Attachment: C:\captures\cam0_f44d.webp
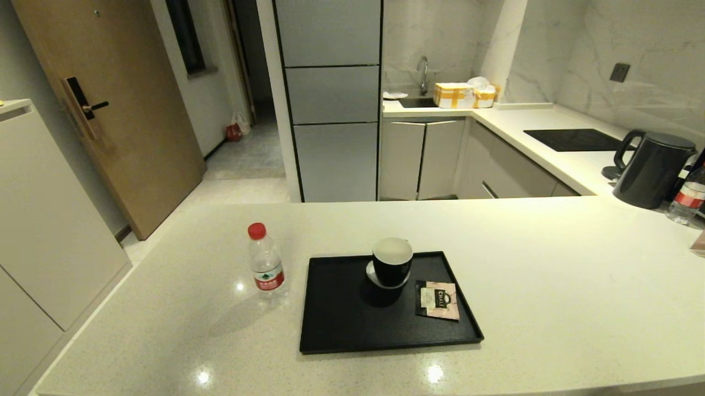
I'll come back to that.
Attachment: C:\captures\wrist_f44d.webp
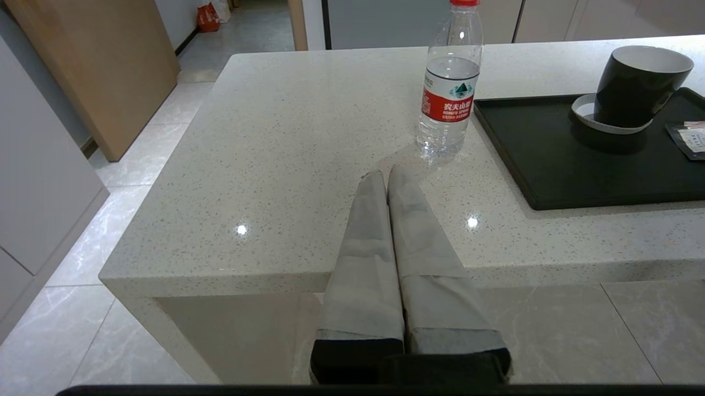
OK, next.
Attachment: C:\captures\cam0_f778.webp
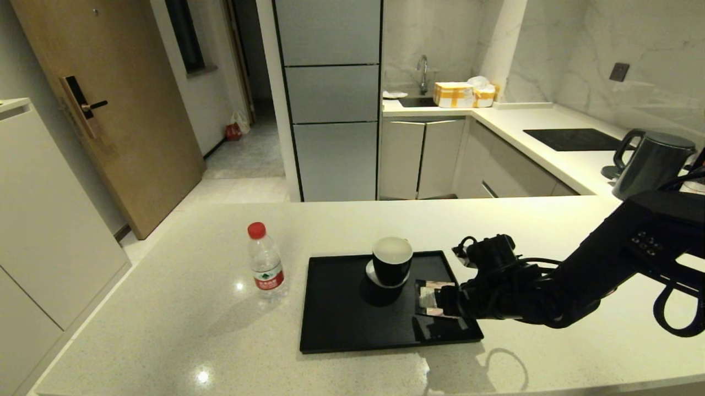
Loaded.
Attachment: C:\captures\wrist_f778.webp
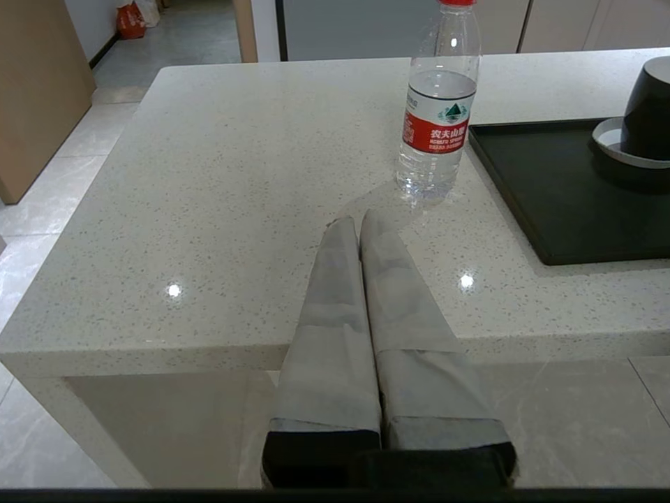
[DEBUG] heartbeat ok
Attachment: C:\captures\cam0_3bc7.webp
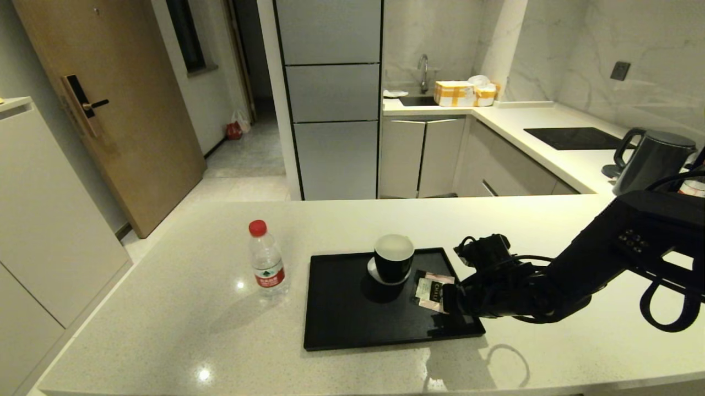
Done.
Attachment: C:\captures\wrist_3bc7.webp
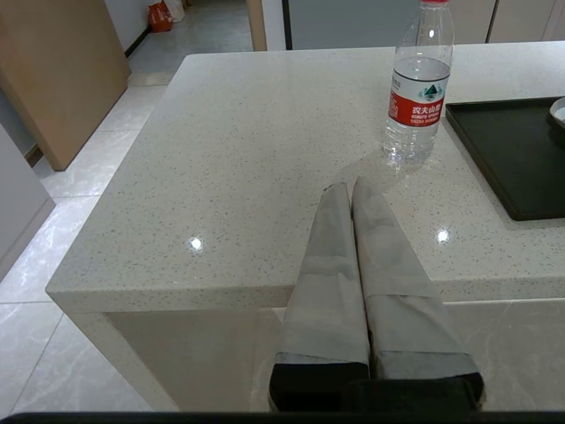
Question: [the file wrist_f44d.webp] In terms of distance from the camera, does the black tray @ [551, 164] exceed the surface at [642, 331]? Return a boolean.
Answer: False

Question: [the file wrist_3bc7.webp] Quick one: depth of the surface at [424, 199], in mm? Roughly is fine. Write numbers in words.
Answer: Four hundred twenty-nine millimetres

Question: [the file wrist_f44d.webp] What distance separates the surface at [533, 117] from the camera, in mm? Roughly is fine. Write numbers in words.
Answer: Five hundred forty-three millimetres

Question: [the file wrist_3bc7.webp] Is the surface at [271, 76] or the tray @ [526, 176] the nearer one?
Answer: The tray @ [526, 176]

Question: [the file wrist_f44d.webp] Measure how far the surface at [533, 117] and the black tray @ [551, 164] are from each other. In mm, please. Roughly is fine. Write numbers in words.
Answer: One hundred twenty millimetres

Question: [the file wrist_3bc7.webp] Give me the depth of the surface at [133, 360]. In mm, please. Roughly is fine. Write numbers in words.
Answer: Four hundred eighty-two millimetres

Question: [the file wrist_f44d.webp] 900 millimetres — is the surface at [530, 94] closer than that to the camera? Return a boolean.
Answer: True

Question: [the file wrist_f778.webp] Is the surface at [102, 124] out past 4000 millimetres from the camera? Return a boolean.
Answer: False

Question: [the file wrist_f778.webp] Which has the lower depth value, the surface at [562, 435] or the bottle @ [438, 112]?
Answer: The bottle @ [438, 112]

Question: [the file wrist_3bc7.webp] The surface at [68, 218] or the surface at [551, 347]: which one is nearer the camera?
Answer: The surface at [551, 347]

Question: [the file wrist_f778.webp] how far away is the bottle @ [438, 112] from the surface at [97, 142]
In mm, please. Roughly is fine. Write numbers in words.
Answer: Two thousand six hundred sixty-nine millimetres

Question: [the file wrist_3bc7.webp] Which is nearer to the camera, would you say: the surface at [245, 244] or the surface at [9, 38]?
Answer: The surface at [245, 244]

